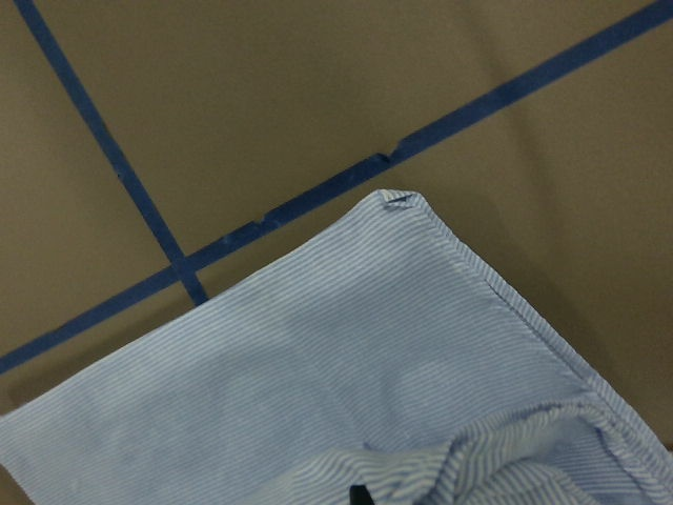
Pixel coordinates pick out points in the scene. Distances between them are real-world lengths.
What distance separates the spot at (533,450) from the spot at (349,172)?

Best guess: 158 mm.

What distance separates the spot at (595,479) from the spot at (620,285)?

Best guess: 102 mm.

What distance separates the spot at (530,481) from the spot at (126,322)?

Best guess: 221 mm.

For this image, determine the depth of the spot at (595,479).

248 mm or so.

Say the depth of the spot at (620,285).

I'd estimate 229 mm.

Report the depth value at the spot at (530,481).

It's about 202 mm away.

Compare the spot at (533,450) with the spot at (126,322): which one is closer to the camera?

The spot at (533,450).

Depth of the spot at (525,148) from the viewer?

223 mm, roughly.

